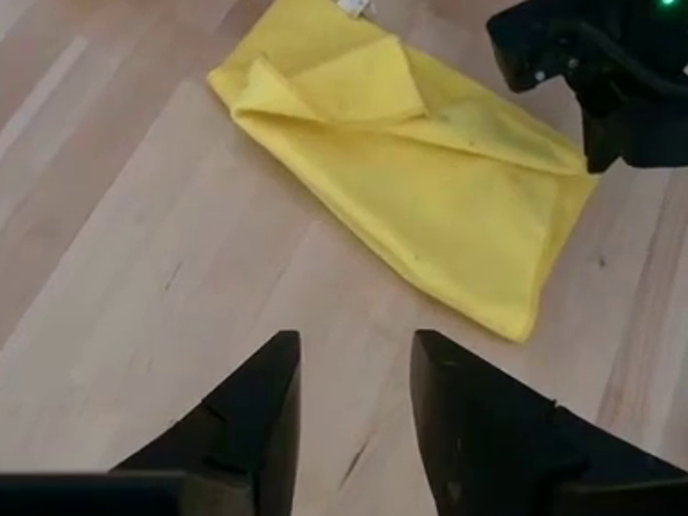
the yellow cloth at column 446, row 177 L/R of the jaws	right
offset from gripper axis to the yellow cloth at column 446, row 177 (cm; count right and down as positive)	[10, 3]
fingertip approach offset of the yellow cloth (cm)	33
